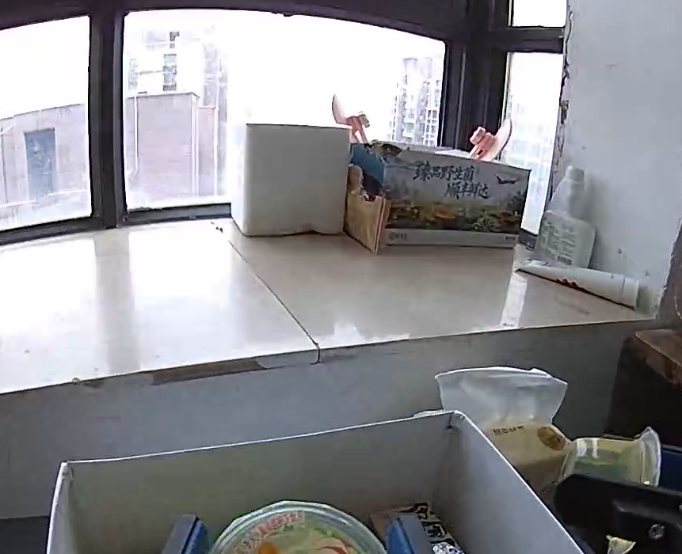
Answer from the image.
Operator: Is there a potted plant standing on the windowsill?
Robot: No, there is no potted plant on the windowsill.
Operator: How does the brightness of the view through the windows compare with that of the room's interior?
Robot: The view through the windows is much brighter and partly washed out.
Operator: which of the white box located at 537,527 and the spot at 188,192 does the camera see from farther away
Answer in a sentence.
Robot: In terms of distance to the camera, between the white box located at 537,527 and the spot at 188,192 the larger belongs to the spot at 188,192.
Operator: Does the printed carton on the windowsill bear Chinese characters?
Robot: Yes, Chinese characters are printed on the front of the carton.
